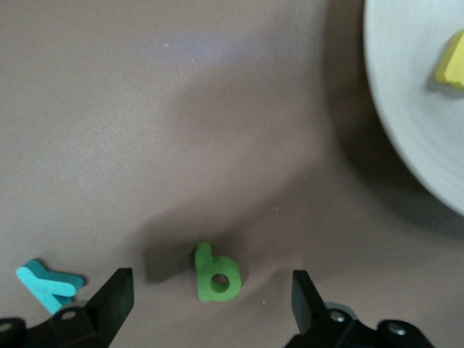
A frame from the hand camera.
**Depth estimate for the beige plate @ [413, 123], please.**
about 13.1 centimeters

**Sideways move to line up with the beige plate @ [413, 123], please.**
9.5 centimeters right

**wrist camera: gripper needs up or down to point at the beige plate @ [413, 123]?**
up

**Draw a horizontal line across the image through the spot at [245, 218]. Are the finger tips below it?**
yes

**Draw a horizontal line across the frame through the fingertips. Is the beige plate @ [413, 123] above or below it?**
above

